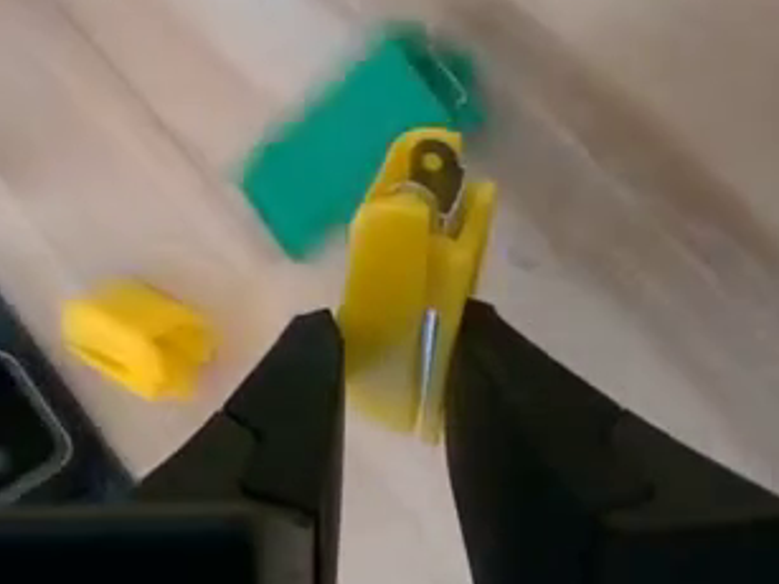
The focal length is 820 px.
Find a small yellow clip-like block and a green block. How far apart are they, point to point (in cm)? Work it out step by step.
Small yellow clip-like block: pixel (407, 255), depth ≈ 9.3 cm
Green block: pixel (343, 156), depth ≈ 12.2 cm
Difference in the image plane ≈ 1.4 cm
Depth difference = 12.2 − 9.3 = 2.9 cm
Straight-line distance = √(difference in the image plane² + depth difference²) = √(1.4² + 2.9²) = 3.2 cm
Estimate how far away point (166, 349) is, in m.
0.18
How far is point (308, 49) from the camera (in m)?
0.15
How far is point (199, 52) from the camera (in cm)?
17.0
